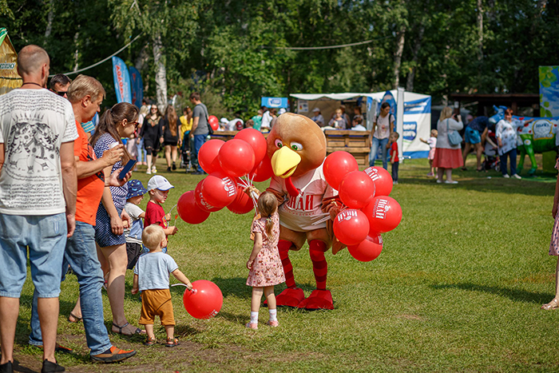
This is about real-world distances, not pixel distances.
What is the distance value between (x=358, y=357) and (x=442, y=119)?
12.6 metres

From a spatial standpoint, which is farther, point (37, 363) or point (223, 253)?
point (223, 253)

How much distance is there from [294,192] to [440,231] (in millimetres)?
4845

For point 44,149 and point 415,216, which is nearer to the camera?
point 44,149

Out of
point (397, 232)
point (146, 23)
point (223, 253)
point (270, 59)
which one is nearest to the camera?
point (223, 253)

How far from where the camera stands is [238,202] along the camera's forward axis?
566cm

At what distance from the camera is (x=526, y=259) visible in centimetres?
779

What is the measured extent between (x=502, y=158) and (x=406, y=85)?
82.2ft

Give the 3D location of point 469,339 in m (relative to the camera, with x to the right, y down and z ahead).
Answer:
(1.63, 1.31, 4.95)

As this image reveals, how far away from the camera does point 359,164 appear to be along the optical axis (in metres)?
17.2

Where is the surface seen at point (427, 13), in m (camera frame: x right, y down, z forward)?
(9.53, -11.09, 37.12)

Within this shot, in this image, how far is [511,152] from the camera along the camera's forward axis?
1817 centimetres

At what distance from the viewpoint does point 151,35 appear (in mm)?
27844

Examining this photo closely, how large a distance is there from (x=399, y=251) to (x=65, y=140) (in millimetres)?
5608

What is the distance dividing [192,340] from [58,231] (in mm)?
1660

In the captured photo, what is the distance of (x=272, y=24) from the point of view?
3400cm

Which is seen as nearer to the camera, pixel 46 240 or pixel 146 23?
pixel 46 240

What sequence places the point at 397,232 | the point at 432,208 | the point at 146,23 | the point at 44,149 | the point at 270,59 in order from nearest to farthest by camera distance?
1. the point at 44,149
2. the point at 397,232
3. the point at 432,208
4. the point at 146,23
5. the point at 270,59

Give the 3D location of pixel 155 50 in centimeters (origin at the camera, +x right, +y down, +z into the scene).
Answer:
(-616, -673, 2862)

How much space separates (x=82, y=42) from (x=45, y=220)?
3202 centimetres

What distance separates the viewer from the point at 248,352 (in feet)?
15.2

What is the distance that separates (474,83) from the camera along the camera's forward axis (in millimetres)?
36781

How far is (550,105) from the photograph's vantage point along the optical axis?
19203 mm
